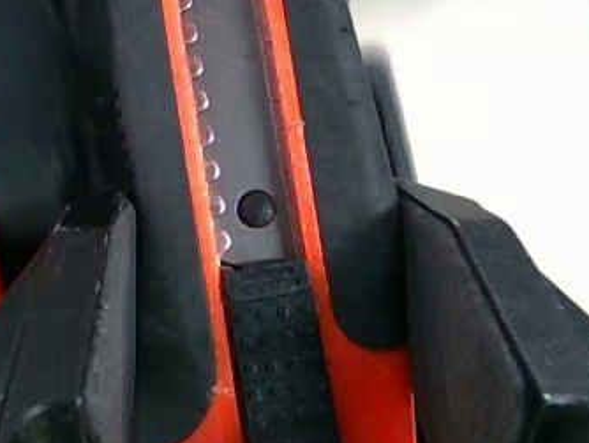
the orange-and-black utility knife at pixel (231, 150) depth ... 10 cm.
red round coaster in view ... No.
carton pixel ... No carton in this image.
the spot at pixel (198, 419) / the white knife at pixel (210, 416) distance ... Not in the image.
